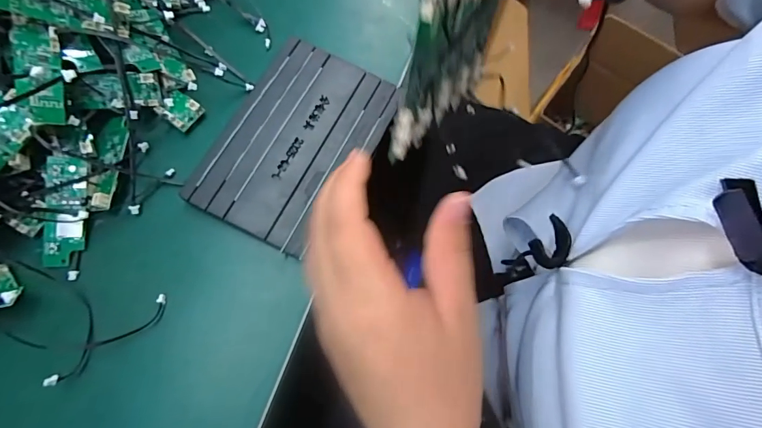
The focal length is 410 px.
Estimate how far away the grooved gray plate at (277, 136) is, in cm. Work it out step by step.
Edge pixels: (352, 63), (240, 229)
True span ~ 14.1 cm
Apparent span = sqrt((352 - 240)**2 + (229 - 63)**2) = 200 px
Depth = focal length * true span / apparent span = 410 * 14.1 / 200 = 28.9 cm
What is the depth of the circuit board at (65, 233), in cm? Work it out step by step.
Edge pixels: (66, 155), (65, 266)
True span ~ 7.1 cm
Apparent span = sqrt((66 - 65)**2 + (266 - 155)**2) = 111 px
Depth = focal length * true span / apparent span = 410 * 7.1 / 111 = 26.2 cm
